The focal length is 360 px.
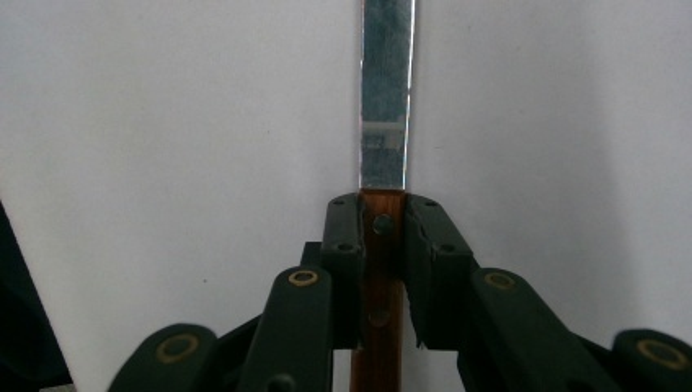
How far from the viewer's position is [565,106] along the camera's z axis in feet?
0.33

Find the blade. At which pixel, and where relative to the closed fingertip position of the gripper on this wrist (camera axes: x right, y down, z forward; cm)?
(385, 90), offset (0.1, -3.4, -2.7)

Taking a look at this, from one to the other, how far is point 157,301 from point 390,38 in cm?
9.7

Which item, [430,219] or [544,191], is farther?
[544,191]

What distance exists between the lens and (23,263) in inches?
4.11

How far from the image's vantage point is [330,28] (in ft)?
0.32

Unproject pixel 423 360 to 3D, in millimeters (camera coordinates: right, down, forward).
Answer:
(21, 43, 92)

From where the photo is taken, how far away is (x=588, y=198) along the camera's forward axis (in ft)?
0.34

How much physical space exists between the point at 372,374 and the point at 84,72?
0.11 meters

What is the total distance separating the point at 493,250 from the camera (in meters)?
0.10

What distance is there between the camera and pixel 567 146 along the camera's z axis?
101mm

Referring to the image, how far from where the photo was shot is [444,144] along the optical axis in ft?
0.33

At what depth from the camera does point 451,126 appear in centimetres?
10.0

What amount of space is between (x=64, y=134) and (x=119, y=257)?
0.04 meters

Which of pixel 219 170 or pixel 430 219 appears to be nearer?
pixel 430 219

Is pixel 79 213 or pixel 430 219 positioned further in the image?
pixel 79 213

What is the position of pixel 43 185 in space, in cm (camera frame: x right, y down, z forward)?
(-8.6, -0.3, 10.0)
